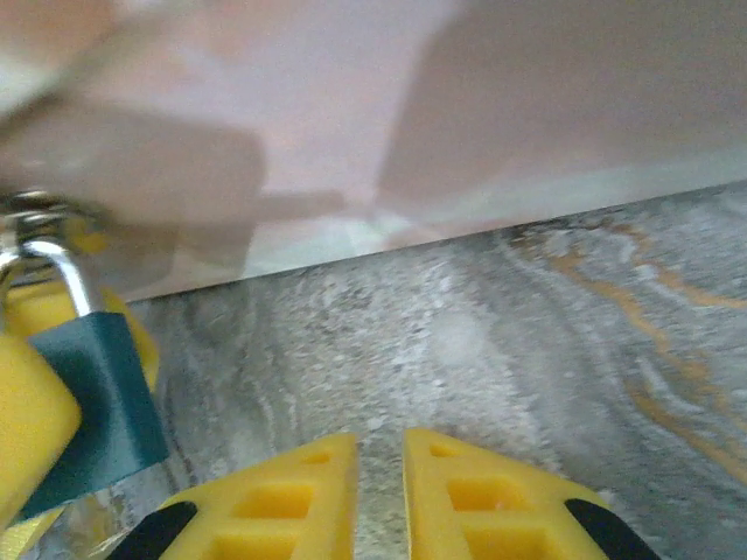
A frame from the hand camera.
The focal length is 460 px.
You're looking through the wrist camera. How would you move to aim straight at the padlock at (120,440) (cm)?

4.0 centimeters left and 2.0 centimeters up, then it's aligned.

